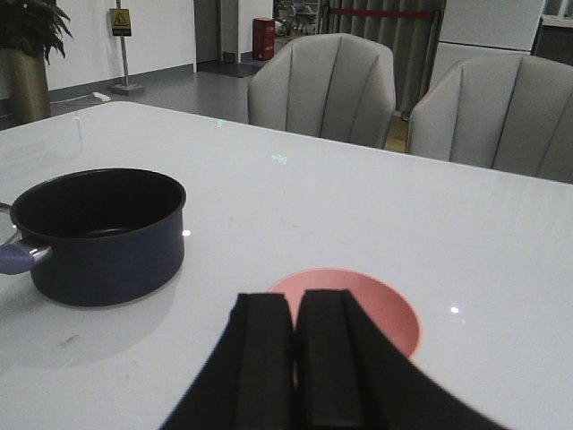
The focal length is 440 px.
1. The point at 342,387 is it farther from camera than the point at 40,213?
no
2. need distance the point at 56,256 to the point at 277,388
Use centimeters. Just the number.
38.9
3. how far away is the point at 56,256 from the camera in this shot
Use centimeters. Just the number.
40.8
